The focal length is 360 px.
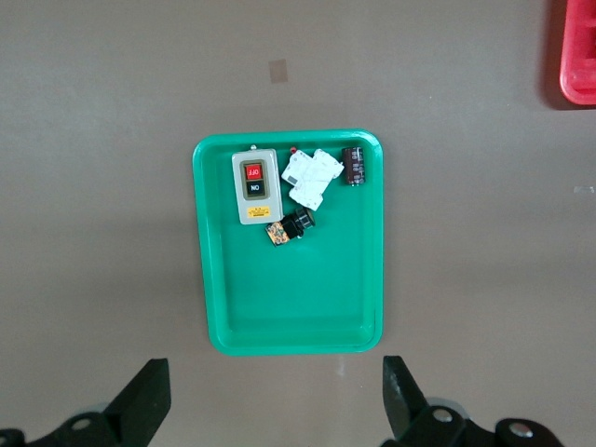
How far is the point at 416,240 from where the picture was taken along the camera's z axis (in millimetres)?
546

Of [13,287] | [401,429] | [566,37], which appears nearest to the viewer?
[401,429]

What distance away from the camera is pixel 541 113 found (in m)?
0.507

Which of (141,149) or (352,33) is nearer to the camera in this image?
(352,33)

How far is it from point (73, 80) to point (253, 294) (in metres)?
0.403

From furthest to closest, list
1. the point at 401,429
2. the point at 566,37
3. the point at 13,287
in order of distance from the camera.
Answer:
1. the point at 13,287
2. the point at 566,37
3. the point at 401,429

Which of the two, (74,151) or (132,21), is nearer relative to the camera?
(132,21)

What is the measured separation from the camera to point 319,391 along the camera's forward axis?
1.970ft

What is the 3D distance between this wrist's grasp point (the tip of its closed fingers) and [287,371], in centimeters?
46.3

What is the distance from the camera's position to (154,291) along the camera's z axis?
567 millimetres

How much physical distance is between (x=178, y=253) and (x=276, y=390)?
0.915 feet

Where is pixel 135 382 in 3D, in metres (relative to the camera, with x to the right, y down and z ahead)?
(-0.059, 0.055, 0.127)

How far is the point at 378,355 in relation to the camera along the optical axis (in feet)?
1.922

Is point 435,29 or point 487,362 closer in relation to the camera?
point 435,29

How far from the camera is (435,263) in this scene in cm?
55.3

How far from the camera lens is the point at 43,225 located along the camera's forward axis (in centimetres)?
54.7

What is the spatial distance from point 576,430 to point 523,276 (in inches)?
11.86

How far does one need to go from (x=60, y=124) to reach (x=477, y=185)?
0.612 meters

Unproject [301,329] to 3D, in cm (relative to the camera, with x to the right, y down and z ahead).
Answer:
(0.0, 16.2, 57.3)

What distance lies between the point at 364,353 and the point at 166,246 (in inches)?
14.09

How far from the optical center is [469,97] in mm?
503

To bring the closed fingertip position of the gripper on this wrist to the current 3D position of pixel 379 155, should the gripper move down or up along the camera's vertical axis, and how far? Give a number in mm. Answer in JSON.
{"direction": "up", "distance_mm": 160}

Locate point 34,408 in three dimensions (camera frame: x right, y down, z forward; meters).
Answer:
(-0.455, 0.310, 0.613)

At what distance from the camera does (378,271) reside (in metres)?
0.525

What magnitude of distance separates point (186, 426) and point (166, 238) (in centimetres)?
33.2

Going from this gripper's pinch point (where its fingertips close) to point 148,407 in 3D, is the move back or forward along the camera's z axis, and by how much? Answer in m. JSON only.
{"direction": "back", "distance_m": 0.035}

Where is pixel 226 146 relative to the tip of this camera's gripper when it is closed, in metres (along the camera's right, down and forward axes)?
(-0.093, -0.174, 0.337)
